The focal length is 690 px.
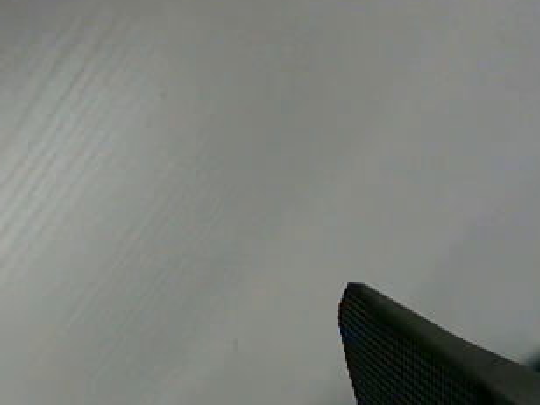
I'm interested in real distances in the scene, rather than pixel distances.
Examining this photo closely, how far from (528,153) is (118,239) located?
0.730 feet

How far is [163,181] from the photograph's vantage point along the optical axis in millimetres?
260

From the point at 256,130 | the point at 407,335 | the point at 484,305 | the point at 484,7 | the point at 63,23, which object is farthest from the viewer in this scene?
the point at 484,305

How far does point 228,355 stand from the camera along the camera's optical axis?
0.327m

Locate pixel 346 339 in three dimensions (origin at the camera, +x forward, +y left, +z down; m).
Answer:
(0.158, -0.017, 0.031)

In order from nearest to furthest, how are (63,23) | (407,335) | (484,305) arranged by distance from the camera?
1. (407,335)
2. (63,23)
3. (484,305)

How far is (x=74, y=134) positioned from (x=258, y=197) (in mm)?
88

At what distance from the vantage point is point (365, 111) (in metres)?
0.298

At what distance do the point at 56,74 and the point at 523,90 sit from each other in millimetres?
227

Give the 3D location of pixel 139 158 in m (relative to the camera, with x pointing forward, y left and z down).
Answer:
(0.249, 0.048, -0.016)

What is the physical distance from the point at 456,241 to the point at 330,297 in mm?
79

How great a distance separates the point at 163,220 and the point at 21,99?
0.254ft

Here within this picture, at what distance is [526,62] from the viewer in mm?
336

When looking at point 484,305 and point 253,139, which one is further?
point 484,305

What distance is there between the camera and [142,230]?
26.6 centimetres

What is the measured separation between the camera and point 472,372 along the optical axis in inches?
3.92

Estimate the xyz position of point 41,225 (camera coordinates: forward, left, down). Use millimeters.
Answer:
(240, 82, 8)

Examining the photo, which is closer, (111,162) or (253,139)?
(111,162)

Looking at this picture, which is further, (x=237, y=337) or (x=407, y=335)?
(x=237, y=337)

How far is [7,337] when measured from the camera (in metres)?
0.255

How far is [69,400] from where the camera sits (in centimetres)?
28.8

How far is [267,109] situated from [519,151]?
160 mm

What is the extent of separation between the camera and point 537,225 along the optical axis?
410 millimetres
